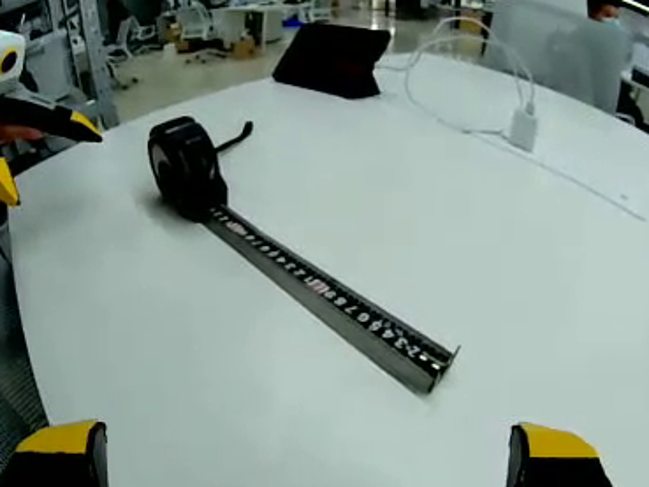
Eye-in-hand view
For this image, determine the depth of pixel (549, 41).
~0.905 m.

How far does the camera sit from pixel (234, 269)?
~0.275 m.

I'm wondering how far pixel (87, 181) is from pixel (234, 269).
~0.282 m.

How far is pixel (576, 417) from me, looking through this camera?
~0.174 m.

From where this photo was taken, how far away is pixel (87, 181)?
~0.399 m.

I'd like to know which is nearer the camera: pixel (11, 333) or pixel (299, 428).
Pixel (299, 428).

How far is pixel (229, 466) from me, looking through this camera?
~0.161 m.

